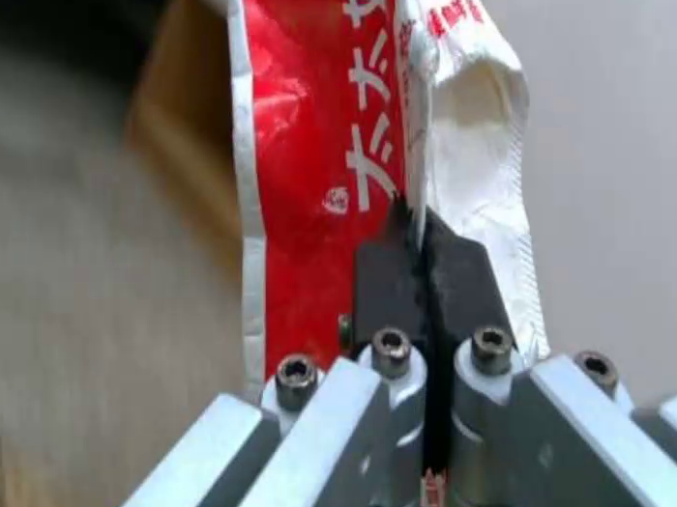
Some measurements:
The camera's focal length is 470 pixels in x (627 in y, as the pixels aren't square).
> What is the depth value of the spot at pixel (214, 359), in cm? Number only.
67.9
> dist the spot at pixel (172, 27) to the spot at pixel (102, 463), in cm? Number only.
59.5
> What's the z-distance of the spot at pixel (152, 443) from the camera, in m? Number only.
0.521
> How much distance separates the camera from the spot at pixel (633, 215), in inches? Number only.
32.6
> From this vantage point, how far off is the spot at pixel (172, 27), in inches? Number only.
33.5
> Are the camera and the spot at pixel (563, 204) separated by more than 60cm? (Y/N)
Y
